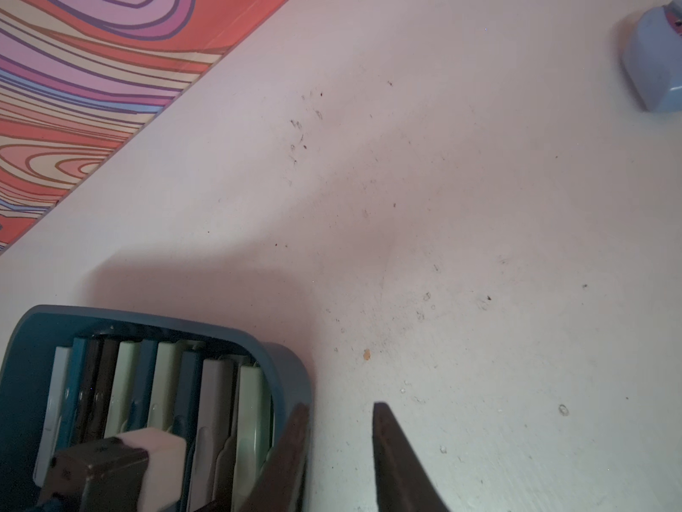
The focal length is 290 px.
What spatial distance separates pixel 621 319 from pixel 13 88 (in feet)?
2.084

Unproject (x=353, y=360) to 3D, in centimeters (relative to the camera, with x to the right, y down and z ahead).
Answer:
(1.0, 7.8, 22.9)

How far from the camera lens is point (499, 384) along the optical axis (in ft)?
0.622

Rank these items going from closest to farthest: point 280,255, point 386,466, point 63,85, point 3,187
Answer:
point 386,466
point 280,255
point 63,85
point 3,187

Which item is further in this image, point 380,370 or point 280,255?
point 280,255

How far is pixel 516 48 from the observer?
9.02 inches

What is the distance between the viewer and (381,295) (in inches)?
9.05

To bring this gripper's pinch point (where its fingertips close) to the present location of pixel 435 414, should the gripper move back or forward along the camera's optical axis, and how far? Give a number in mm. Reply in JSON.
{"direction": "forward", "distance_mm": 105}

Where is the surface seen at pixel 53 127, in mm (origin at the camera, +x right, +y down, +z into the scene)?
(-400, -166, 396)

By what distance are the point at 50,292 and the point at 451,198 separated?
0.551m

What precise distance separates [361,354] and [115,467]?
0.155m

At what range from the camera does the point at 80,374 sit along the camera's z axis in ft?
1.000

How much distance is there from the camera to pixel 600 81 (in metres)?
0.201

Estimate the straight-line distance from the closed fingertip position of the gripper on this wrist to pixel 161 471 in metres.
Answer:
0.122

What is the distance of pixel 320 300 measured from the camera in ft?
0.816

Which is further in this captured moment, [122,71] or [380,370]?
[122,71]

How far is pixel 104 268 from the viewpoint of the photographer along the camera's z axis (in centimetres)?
37.7

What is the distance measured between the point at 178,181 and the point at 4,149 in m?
0.280

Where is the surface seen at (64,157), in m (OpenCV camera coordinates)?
(-0.422, -0.140, 0.435)

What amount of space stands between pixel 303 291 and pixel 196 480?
0.160 m

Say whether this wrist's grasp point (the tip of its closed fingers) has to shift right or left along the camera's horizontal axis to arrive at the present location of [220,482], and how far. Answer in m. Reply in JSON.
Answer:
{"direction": "left", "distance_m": 0.094}

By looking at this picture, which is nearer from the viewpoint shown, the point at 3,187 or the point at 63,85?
the point at 63,85

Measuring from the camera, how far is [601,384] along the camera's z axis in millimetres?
171

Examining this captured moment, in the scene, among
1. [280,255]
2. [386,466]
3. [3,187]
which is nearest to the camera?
[386,466]

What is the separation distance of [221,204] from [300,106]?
13.0 centimetres

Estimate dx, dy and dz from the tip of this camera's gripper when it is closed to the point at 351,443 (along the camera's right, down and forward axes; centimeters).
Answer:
(0.8, 8.2, 12.3)

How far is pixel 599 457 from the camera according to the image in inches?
6.50
